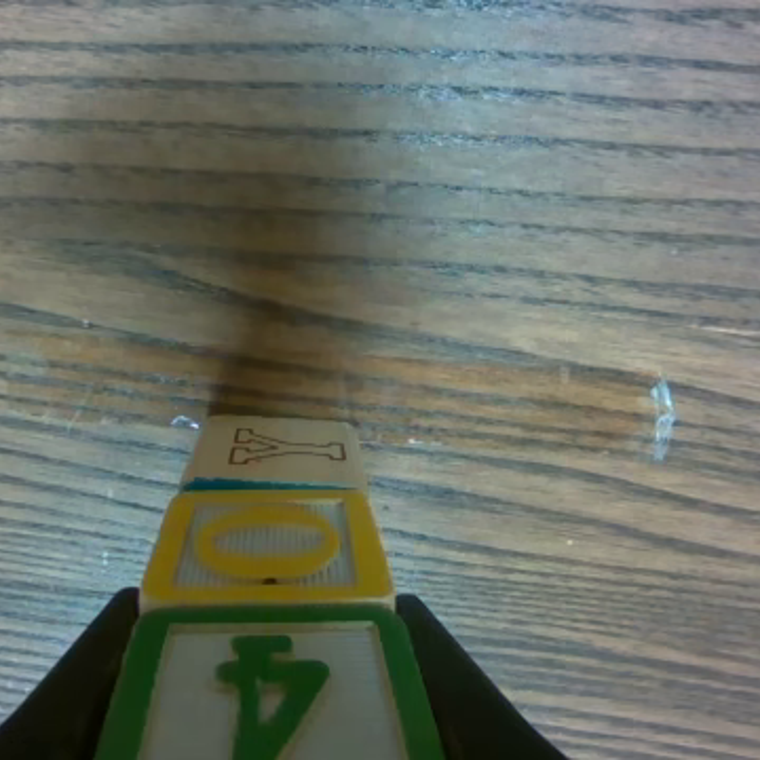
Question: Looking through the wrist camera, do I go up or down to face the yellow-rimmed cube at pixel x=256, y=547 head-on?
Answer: Shift up, then it points at the yellow-rimmed cube at pixel x=256, y=547.

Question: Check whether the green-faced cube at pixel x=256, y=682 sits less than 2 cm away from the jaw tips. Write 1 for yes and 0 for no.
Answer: 0

